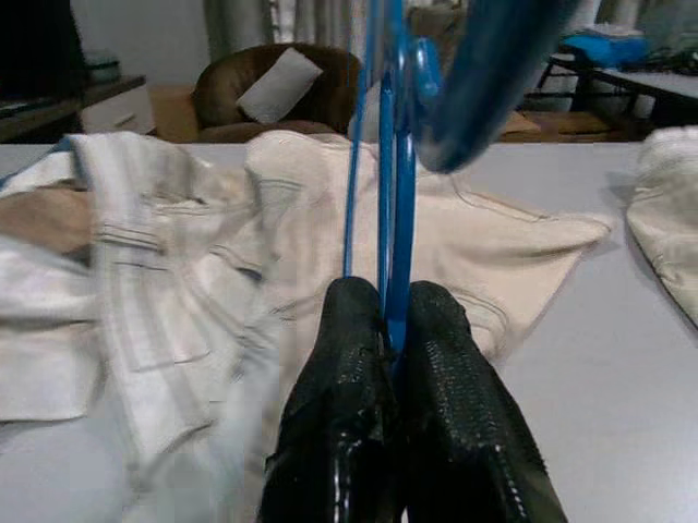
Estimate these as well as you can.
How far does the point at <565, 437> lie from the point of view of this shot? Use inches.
9.1 in
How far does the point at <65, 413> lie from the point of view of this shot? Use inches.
9.6 in
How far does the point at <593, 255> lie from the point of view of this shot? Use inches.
15.4 in
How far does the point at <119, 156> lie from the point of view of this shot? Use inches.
12.8 in
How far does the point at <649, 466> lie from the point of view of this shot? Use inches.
8.6 in
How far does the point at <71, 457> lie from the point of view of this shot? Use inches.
8.8 in
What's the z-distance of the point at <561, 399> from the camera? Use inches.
10.0 in
